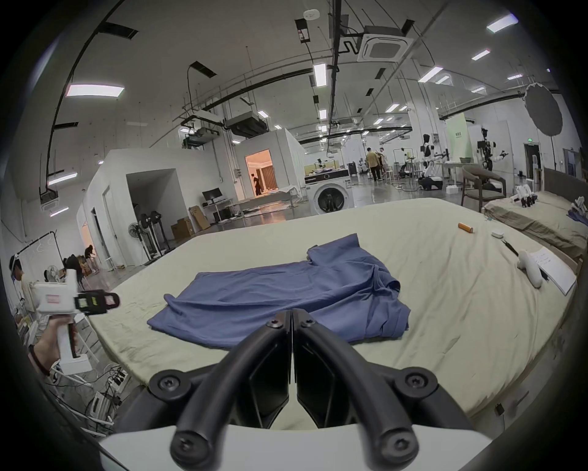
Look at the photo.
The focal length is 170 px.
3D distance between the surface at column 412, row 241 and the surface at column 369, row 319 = 0.38 m
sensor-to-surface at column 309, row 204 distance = 2.30 m
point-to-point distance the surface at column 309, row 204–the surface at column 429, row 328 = 2.16 m
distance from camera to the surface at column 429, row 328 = 0.22 m
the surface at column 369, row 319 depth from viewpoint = 0.28 m
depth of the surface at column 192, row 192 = 5.39 m
